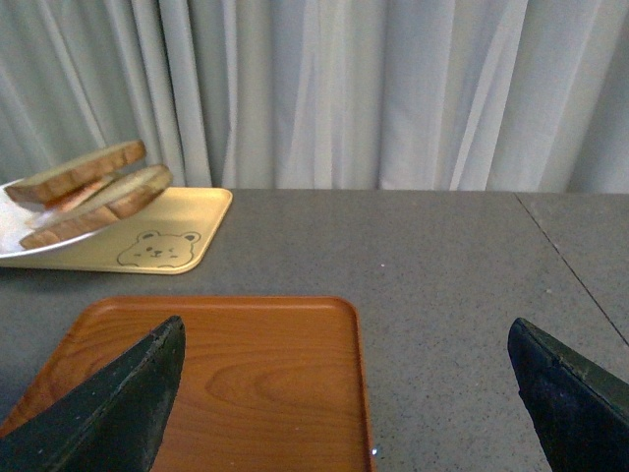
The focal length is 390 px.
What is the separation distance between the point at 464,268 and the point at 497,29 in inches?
12.44

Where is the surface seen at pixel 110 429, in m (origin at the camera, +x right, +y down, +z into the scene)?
(-0.036, 0.034, 0.069)

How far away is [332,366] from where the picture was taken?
377 mm

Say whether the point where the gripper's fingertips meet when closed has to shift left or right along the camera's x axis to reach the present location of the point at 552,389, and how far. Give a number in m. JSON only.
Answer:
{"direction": "right", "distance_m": 0.043}

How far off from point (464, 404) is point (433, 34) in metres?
0.455

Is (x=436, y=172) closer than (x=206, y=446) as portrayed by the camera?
No

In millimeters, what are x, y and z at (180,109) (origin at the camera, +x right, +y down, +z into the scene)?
(-217, -212, 629)

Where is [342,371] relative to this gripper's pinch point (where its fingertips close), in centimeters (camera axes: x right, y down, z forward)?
(1.8, 10.2, 27.1)

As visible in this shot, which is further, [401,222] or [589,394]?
[401,222]

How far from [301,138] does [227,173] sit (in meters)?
0.153

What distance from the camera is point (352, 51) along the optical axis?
0.579m

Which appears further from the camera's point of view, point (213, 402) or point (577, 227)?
point (577, 227)

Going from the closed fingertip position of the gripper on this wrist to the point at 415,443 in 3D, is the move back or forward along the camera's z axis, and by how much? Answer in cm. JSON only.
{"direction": "forward", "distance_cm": 21.4}

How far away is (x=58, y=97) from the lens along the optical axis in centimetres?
65.0

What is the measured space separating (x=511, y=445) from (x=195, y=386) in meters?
0.275

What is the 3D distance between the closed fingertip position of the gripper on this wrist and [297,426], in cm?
26.3

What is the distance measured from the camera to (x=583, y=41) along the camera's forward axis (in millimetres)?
522

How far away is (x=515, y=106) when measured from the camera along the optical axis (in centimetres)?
58.6

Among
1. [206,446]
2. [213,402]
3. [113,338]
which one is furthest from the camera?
[113,338]

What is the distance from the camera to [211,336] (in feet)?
1.345

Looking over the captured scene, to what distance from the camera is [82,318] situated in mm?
426

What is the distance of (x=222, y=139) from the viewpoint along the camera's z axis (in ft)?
2.185

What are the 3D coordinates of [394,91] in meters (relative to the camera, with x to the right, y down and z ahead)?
(0.120, -0.223, 0.585)

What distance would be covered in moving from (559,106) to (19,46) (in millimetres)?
832

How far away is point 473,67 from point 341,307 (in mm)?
388

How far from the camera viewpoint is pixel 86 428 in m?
0.063

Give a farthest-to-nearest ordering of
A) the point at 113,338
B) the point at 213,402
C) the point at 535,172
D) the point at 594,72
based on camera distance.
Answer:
the point at 535,172
the point at 594,72
the point at 113,338
the point at 213,402
